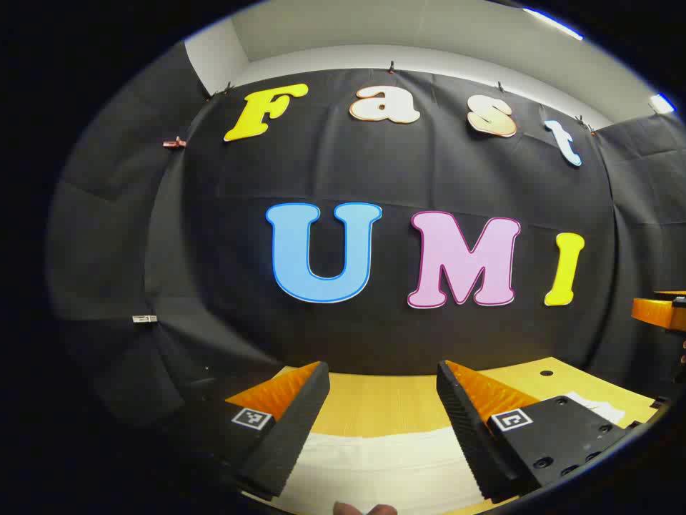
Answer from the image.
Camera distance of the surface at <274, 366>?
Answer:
Estimated at 739 millimeters.
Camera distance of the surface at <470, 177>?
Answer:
Estimated at 531 millimeters.
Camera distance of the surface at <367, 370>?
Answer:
Estimated at 680 millimeters.
